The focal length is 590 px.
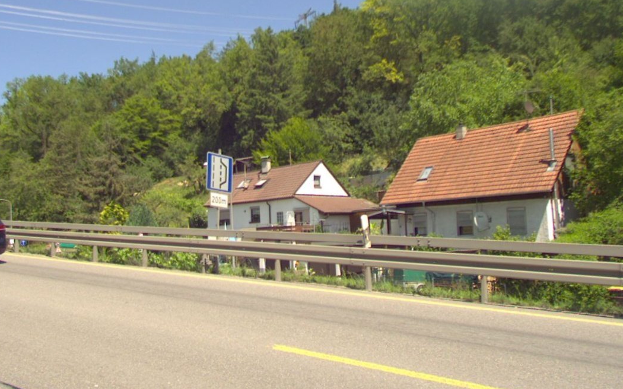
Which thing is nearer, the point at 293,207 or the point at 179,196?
the point at 293,207

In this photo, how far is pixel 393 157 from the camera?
54.9 m

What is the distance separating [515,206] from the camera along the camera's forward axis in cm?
3323

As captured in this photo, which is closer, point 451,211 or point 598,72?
point 451,211

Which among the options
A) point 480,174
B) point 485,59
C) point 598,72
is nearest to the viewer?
point 480,174

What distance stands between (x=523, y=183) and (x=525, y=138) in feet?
13.1

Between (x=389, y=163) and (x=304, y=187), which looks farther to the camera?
(x=389, y=163)

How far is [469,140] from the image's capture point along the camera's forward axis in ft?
126

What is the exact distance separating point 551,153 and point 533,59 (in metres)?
29.1

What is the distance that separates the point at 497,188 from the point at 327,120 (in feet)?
141

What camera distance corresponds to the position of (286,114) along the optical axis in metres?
67.0

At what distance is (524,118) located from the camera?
143 ft

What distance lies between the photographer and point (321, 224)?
134 ft

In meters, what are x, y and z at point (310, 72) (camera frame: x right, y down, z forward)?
(-0.37, -15.50, 77.52)

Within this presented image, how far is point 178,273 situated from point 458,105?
37.1 m

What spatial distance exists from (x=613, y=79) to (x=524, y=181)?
68.1ft

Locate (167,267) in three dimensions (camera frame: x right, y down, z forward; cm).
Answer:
(-352, 173, 1411)

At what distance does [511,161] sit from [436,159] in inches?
210

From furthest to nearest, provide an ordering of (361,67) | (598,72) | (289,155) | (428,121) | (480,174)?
(361,67)
(289,155)
(598,72)
(428,121)
(480,174)

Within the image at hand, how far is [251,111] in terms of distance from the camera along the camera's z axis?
225ft

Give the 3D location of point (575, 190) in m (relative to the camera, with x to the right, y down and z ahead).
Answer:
(13.18, -0.24, 32.08)

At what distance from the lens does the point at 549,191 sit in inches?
1216

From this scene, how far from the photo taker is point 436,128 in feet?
164
